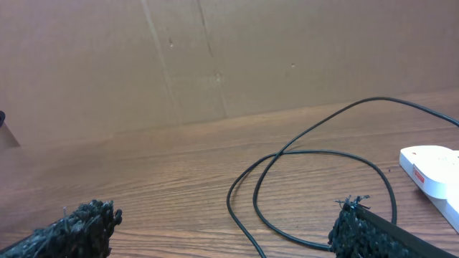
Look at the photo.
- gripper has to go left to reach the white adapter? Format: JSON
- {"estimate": false}
